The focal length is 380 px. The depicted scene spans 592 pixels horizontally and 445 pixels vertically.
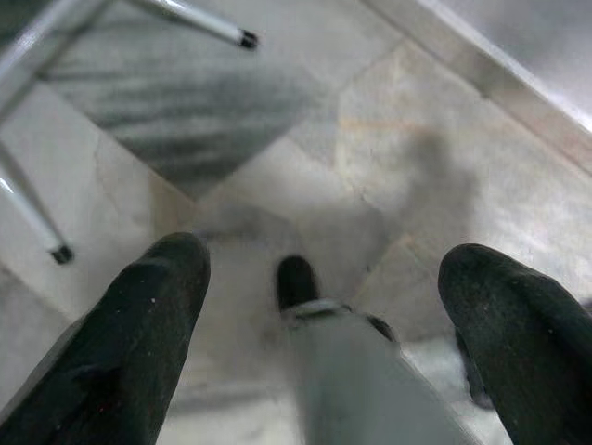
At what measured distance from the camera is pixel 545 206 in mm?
671

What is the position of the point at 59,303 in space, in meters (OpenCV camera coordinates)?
(-0.412, 0.141, 0.661)

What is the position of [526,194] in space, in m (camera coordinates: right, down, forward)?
(0.415, -0.050, 0.673)

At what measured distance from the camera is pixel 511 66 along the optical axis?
0.608 m

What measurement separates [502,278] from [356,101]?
0.658 m

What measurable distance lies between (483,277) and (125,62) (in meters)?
0.778

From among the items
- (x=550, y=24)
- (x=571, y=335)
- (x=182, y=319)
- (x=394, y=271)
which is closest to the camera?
(x=571, y=335)

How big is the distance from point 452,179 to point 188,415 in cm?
61.6

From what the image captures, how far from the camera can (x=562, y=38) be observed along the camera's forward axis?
1.714ft

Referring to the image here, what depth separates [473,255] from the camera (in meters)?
0.091

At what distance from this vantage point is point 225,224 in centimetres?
67.0

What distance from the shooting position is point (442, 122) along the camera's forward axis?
2.247 feet

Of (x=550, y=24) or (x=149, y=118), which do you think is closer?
(x=550, y=24)

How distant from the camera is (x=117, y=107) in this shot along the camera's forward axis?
0.694 metres

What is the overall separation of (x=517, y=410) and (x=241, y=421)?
2.167ft

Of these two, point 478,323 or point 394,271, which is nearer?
point 478,323

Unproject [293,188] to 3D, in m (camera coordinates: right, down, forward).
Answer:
(-0.003, -0.061, 0.675)

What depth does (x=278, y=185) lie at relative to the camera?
2.217ft

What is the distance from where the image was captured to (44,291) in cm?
66.4

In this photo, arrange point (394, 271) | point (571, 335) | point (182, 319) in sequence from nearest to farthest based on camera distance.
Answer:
point (571, 335) < point (182, 319) < point (394, 271)

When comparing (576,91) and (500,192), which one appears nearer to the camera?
(576,91)

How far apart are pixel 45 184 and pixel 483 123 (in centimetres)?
80.1

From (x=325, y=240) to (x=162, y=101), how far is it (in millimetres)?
389
